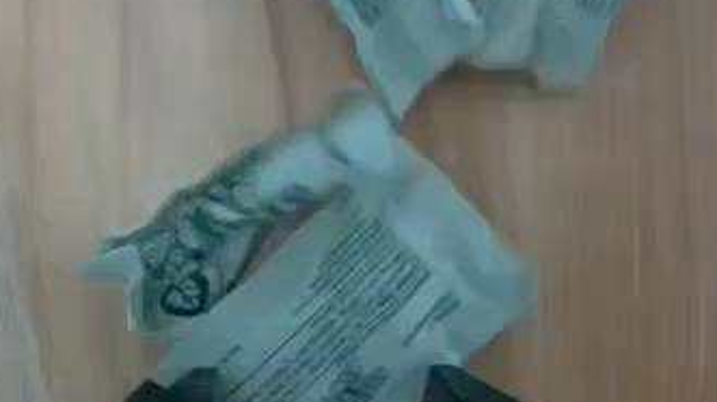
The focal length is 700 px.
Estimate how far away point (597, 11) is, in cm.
9.3
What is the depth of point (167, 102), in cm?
11.2
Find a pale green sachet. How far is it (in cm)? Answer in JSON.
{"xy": [178, 260], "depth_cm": 10.7}
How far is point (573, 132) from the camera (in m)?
0.104
